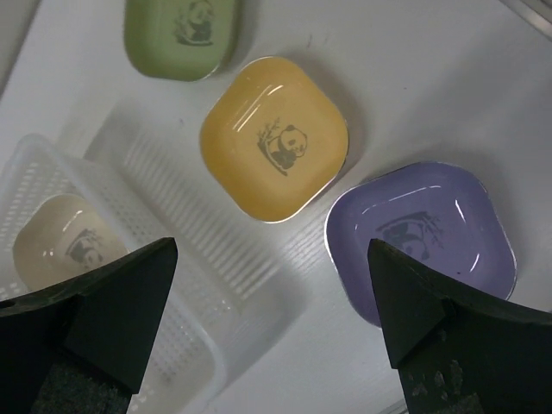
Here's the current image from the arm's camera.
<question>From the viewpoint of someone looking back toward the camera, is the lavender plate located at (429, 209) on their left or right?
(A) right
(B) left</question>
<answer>(B) left</answer>
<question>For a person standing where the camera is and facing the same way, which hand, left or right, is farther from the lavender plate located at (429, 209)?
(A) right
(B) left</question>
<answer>(B) left</answer>
